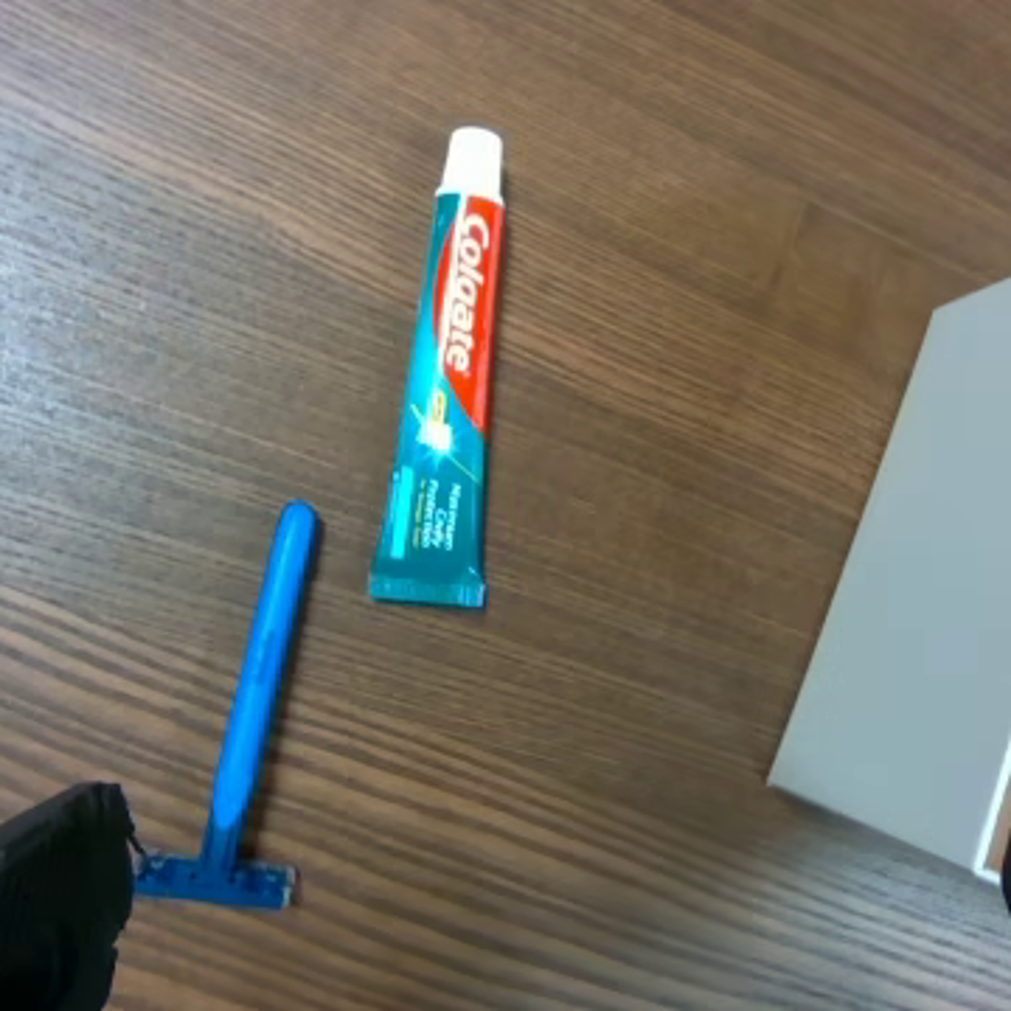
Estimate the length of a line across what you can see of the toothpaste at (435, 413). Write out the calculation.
Real span ≈ 13.5 cm
Edges: (427, 601), (447, 155)
Span in pixels = √((447 − 427)² + (601 − 155)²) = 446 px
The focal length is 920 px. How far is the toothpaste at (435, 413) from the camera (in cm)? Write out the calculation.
Distance from the camera = focal length × real span ÷ span in pixels = 920 × 13.5 ÷ 446 = 27.8 cm
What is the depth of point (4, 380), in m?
0.251
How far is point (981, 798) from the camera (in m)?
0.213
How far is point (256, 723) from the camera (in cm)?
25.2
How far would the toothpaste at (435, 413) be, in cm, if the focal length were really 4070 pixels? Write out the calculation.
Distance from the camera = focal length × real span ÷ span in pixels = 4070 × 13.5 ÷ 446 = 123.2 cm
